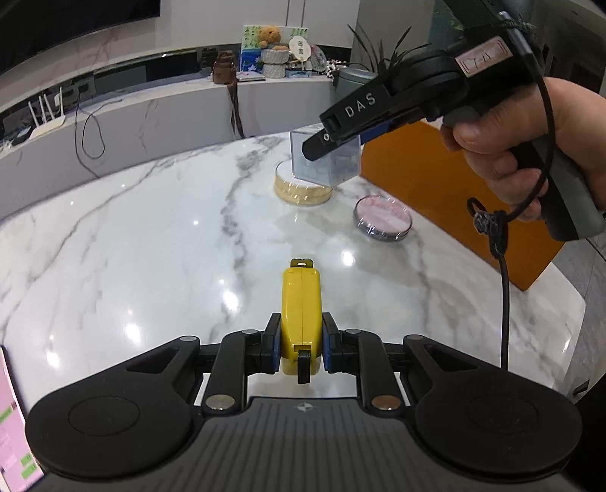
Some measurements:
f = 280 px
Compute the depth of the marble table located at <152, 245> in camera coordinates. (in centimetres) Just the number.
26.8
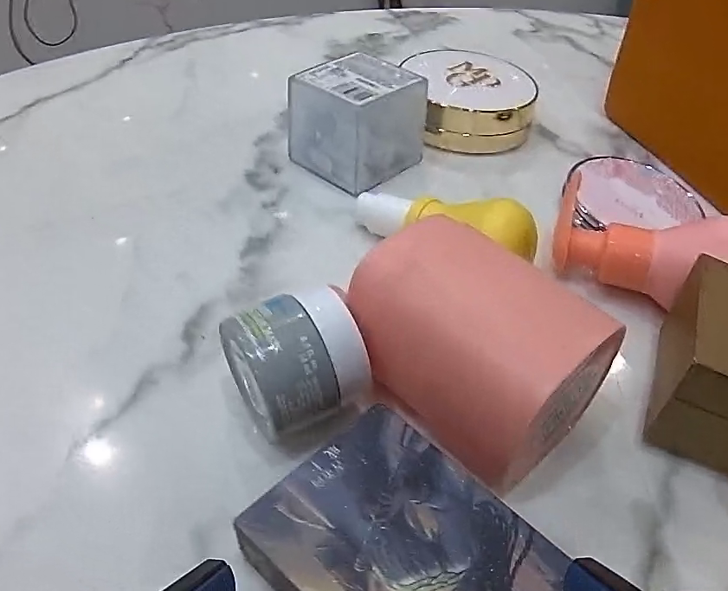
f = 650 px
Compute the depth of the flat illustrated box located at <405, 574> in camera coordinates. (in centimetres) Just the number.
15.0
